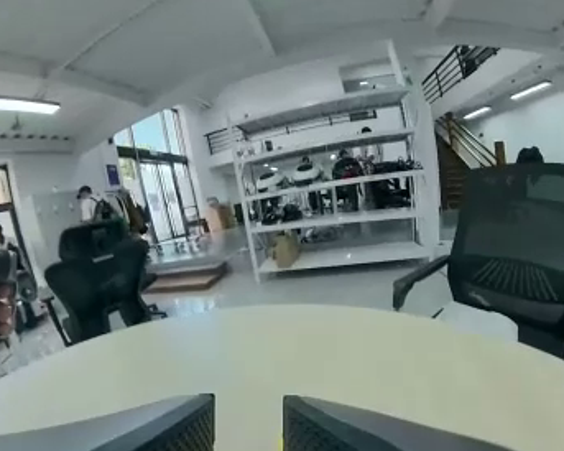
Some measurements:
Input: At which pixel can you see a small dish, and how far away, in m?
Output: I'd need a view that shows the small dish, and this one doesn't.
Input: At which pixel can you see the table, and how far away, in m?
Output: (408, 354), 0.3 metres
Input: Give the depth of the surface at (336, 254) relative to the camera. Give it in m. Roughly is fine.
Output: 2.9 metres
